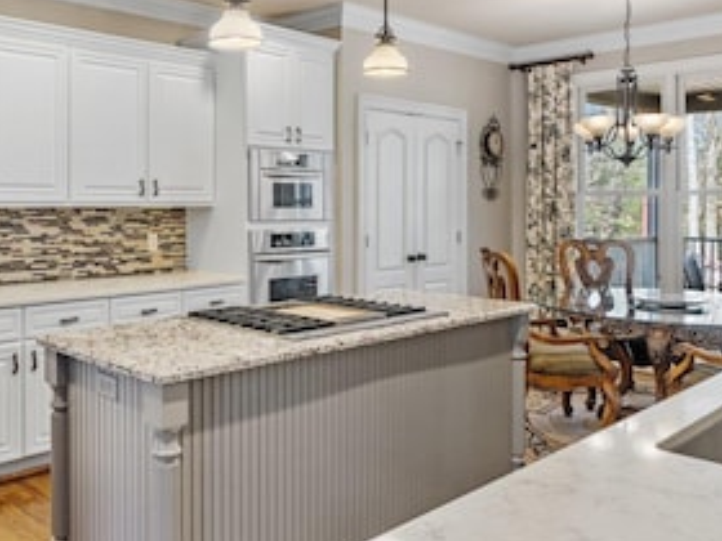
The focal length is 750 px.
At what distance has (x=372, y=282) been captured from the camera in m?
5.53

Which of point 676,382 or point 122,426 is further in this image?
point 676,382

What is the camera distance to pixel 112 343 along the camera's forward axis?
2.31 metres

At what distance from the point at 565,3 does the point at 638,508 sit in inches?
185

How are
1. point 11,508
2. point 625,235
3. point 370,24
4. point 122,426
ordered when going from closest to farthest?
point 122,426, point 11,508, point 370,24, point 625,235

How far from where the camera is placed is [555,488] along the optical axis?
1.27 m

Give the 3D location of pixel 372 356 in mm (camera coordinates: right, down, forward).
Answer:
(18, 300, 2787)

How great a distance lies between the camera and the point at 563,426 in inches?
193

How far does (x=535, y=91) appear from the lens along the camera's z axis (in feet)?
21.9

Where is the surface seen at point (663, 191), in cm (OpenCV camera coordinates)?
(229, -65, 637)

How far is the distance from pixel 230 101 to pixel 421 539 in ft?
12.6

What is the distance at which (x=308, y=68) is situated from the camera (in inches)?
190

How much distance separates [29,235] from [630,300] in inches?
139

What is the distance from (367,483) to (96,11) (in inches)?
125

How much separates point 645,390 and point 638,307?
1458 mm

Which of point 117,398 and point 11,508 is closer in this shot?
point 117,398

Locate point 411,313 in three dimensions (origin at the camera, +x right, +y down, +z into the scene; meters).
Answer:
(0.17, 0.15, 3.04)

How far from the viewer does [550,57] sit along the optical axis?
21.7ft

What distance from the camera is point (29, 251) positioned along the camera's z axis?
4.02 m

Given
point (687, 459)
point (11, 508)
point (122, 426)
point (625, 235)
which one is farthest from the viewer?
point (625, 235)

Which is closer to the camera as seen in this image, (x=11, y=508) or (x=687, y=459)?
(x=687, y=459)

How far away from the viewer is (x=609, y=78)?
21.2 ft

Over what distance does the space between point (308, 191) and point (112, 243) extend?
4.33 feet
